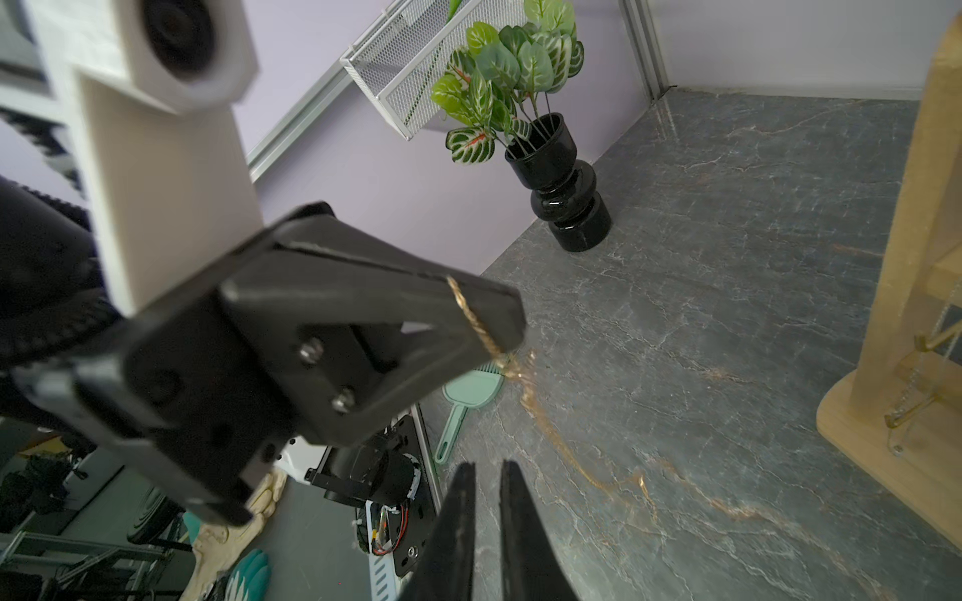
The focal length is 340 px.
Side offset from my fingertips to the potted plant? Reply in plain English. 3.5 cm to the right, more or less.
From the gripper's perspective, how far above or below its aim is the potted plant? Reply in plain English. 13.5 cm up in the wrist view.
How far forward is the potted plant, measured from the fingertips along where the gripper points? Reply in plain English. About 40.4 cm.
